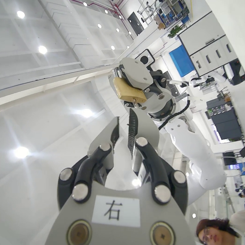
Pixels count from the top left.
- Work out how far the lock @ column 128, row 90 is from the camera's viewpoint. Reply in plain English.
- The depth is 0.15 m.
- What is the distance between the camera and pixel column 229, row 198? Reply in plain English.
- Somewhere near 4.02 m.
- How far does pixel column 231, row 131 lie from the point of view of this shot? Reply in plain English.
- Looks like 3.71 m.
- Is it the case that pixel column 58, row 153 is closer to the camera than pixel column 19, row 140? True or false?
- False
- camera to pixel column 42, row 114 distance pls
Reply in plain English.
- 2.76 m.
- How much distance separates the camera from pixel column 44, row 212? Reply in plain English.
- Somewhere near 2.26 m.
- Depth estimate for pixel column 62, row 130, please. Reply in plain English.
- The depth is 3.02 m.
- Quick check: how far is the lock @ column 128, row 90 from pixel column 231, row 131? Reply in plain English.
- 5.12 m or so.
